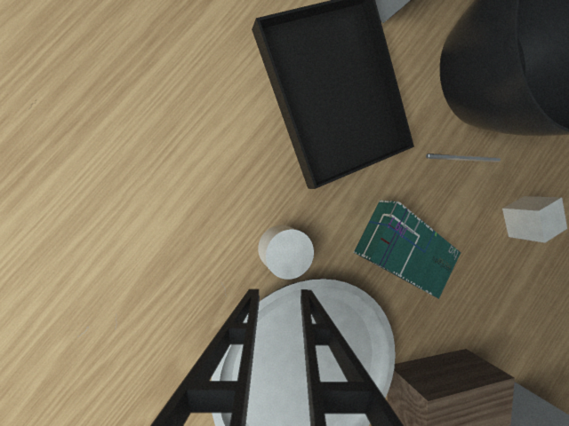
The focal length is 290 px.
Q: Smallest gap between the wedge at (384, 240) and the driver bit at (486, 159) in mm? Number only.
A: 47
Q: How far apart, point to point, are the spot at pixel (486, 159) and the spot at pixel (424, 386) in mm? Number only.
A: 185
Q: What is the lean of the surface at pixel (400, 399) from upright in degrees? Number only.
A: 0
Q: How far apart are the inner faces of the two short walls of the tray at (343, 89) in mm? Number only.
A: 101
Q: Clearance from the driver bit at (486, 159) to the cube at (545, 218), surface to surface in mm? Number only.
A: 41
